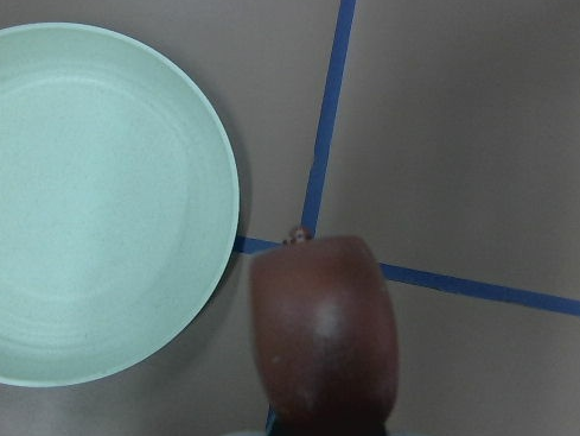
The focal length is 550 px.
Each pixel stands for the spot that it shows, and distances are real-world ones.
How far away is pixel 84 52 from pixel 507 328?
1.001ft

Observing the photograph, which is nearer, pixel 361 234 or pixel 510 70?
pixel 361 234

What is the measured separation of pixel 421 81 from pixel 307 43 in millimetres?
78

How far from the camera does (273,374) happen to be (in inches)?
5.32

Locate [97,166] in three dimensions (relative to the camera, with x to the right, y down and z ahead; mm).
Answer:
(-113, -30, 321)

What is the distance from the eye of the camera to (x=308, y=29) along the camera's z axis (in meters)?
0.35

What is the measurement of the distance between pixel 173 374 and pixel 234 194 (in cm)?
11.1

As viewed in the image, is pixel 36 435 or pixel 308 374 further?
pixel 36 435

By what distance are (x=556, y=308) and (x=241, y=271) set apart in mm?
201

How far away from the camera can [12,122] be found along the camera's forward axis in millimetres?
317

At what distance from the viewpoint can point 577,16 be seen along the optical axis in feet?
1.23

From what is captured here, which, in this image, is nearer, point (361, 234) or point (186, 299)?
point (186, 299)

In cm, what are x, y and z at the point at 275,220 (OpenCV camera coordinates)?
(-0.9, 0.1, 33.5)

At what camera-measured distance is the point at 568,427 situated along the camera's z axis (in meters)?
0.34

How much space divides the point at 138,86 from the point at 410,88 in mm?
172

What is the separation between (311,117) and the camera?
34.5 centimetres

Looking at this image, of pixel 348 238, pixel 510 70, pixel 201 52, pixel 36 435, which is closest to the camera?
pixel 348 238

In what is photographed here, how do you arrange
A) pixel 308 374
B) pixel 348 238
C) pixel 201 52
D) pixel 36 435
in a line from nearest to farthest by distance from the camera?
pixel 308 374, pixel 348 238, pixel 36 435, pixel 201 52

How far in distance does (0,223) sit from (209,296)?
0.13 metres

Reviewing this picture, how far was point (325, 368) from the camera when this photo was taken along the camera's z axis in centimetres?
13.1

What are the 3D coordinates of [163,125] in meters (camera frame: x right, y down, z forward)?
(-0.076, -0.056, 0.327)

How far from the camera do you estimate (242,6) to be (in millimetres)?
347

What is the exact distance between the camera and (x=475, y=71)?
1.187 ft
